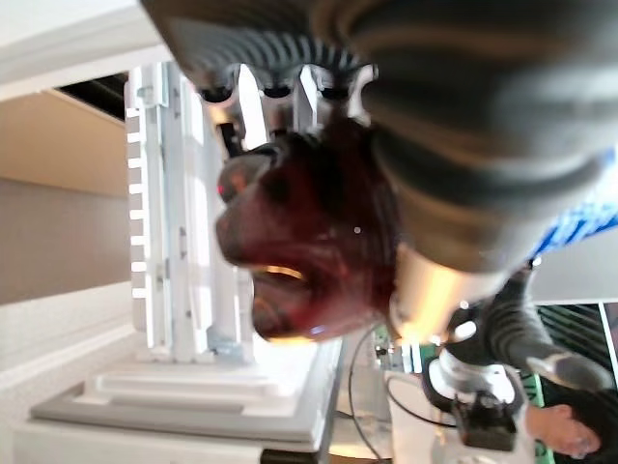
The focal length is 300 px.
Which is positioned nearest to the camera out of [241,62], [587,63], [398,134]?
[587,63]

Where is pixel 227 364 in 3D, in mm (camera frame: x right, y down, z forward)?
(-91, 119, 310)

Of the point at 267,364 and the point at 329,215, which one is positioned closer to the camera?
the point at 329,215

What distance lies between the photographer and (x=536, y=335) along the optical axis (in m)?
0.212

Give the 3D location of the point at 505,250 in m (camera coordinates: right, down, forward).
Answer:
(0.041, 0.000, 0.065)

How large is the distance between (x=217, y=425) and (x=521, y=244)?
26.2 centimetres

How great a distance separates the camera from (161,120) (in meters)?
0.354

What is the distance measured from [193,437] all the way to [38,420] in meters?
0.166

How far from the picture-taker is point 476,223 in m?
0.061

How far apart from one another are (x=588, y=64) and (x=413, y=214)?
0.036 m

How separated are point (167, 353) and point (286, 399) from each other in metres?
0.152

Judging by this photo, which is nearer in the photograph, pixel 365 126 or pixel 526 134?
pixel 526 134

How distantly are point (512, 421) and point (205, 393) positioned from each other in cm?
25.0

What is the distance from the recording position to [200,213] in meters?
0.338

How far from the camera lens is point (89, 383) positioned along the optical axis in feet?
1.018

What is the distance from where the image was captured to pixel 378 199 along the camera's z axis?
0.093m

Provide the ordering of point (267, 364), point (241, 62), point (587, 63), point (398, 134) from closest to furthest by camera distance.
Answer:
point (587, 63), point (398, 134), point (241, 62), point (267, 364)

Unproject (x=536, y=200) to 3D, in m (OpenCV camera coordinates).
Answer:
(0.041, -0.009, 0.057)

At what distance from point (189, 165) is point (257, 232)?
29.4 centimetres

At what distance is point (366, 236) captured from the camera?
95mm

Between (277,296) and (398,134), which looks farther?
(277,296)

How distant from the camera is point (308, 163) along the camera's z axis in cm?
9.8

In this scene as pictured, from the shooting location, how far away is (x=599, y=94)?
46 mm
